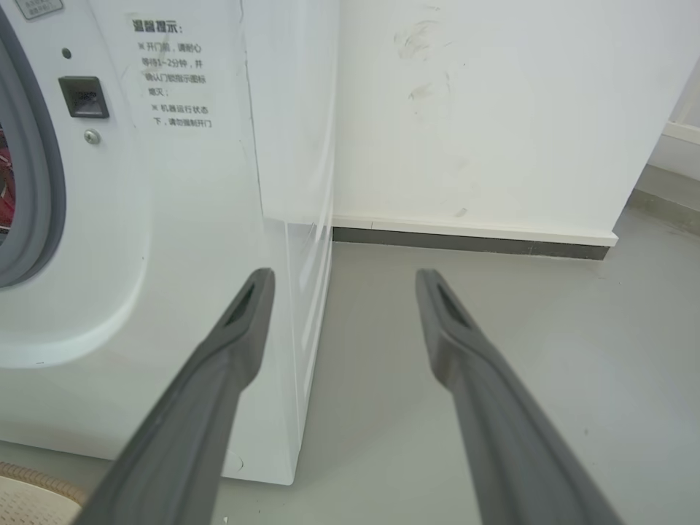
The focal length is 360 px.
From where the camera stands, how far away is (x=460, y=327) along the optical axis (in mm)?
87

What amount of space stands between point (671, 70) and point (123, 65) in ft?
3.009

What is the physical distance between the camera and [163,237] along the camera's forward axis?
0.726 ft

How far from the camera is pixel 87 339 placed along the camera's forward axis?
12.18 inches

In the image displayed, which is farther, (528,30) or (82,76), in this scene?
(528,30)

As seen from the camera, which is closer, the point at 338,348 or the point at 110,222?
the point at 110,222

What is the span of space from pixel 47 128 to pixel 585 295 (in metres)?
0.961

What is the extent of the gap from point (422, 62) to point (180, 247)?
2.149 feet

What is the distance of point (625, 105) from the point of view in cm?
70.7

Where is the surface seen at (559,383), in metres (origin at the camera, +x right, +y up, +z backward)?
(0.367, -0.213, -0.634)

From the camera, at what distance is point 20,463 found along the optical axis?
1.533 ft

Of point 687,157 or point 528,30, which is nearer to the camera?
point 528,30

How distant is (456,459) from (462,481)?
30mm

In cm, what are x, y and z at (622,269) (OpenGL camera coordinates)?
(68.2, -1.7, -90.4)

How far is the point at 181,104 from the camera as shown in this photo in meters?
0.172

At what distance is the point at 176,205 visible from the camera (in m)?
0.207

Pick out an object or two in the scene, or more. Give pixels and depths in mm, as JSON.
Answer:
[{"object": "grey porthole gasket", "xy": [46, 183], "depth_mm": 224}, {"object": "dark skirting", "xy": [472, 244], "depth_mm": 918}]

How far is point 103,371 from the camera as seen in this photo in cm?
32.0
